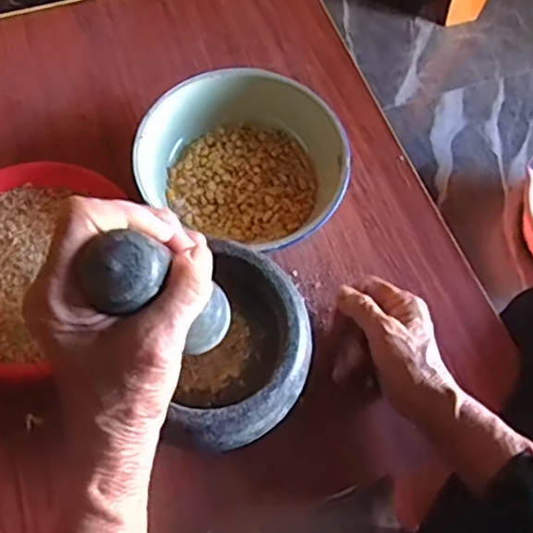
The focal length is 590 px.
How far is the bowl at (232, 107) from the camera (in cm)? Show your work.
Opposite edges: (131, 159), (351, 159)
True span ≈ 21.8 cm
Apparent span = 351 − 131 = 220 px
Distance from the camera = focal length × true span / apparent span = 590 × 21.8 / 220 = 58.5 cm
